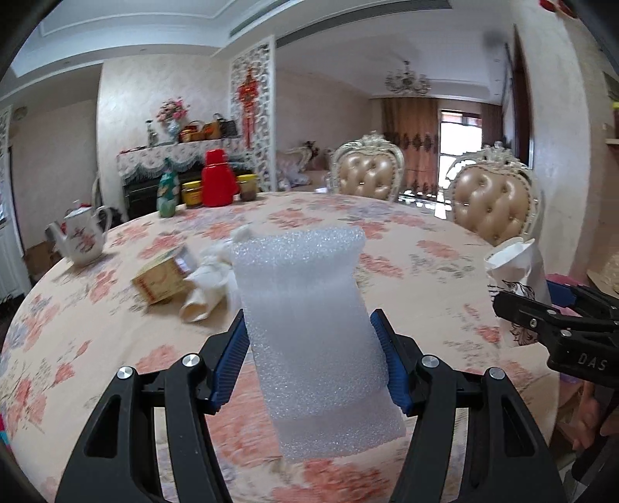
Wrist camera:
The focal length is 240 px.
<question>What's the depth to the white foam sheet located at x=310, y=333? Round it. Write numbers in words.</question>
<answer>Four inches.</answer>
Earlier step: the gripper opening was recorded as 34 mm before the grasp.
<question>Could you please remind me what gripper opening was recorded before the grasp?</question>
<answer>34 mm.</answer>
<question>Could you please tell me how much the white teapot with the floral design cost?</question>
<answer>Can't tell from the photo.</answer>
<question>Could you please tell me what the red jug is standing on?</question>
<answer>The table with the floral cloth.</answer>
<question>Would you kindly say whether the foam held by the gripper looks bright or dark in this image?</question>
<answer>The foam looks bright and is clearly visible.</answer>
